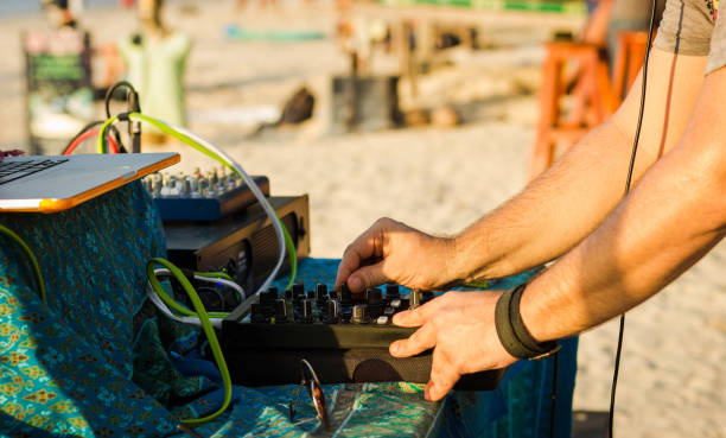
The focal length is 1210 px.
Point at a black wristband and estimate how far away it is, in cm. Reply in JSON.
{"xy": [517, 329], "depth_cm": 115.9}
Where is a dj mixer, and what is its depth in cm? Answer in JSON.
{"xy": [328, 338], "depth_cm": 121.0}
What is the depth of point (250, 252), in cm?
151.1
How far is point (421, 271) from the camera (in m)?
1.37
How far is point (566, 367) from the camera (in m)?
1.68
